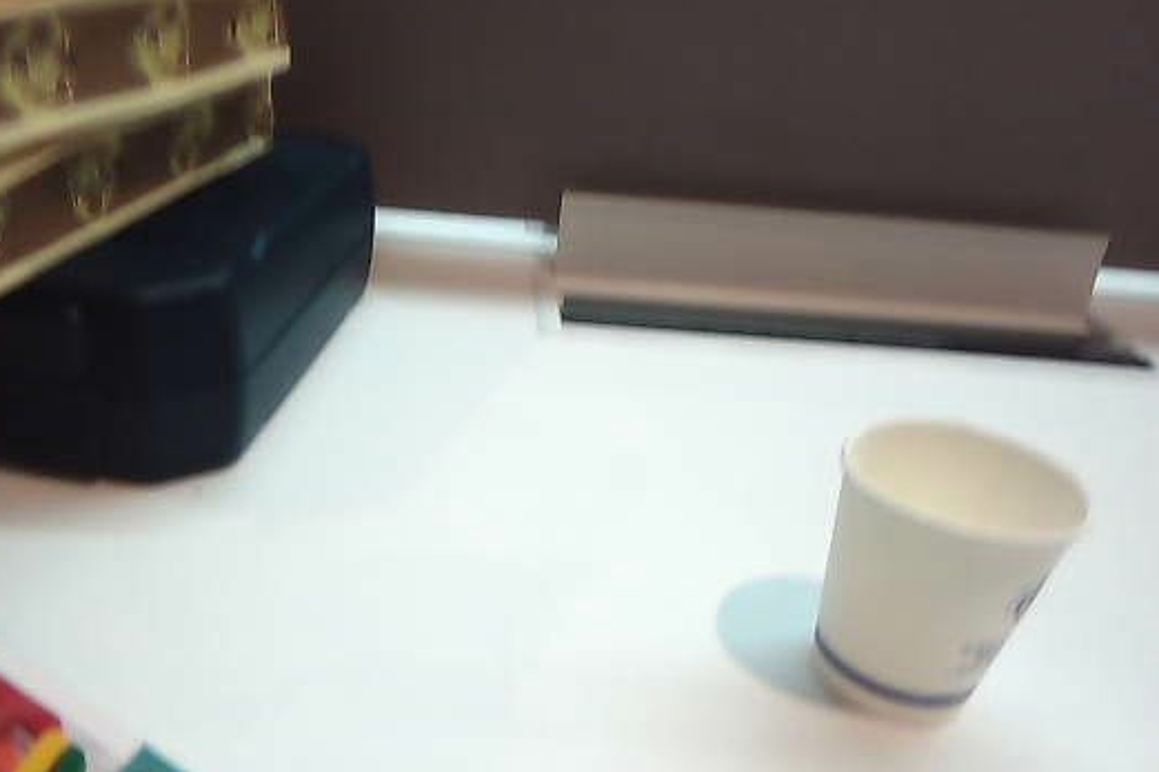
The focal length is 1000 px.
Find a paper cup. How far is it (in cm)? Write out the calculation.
Location: (904, 593)
Edges: (928, 720), (973, 429)
Apparent size = sqrt((973 - 928)**2 + (720 - 429)**2) = 294 px
True size ~ 9.8 cm
Distance = focal length * true size / apparent size = 1000 * 9.8 / 294 = 33.3 cm
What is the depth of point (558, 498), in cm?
44.0
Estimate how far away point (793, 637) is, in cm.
37.1
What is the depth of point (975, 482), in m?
0.343
